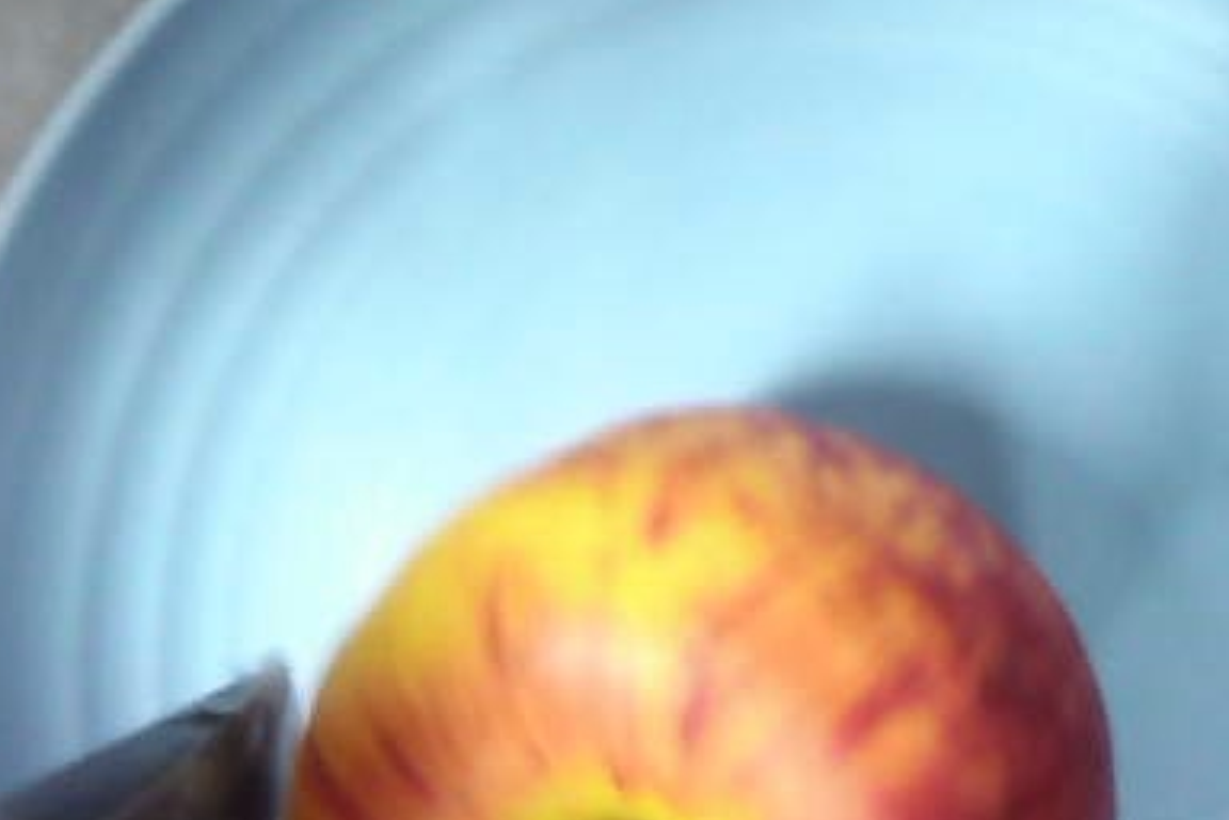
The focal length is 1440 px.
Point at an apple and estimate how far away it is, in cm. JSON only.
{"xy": [705, 783], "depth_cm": 9.8}
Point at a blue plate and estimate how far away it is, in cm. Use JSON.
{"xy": [996, 88], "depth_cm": 15.7}
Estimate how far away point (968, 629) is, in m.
0.103
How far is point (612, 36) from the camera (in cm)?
15.8
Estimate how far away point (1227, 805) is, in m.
0.159
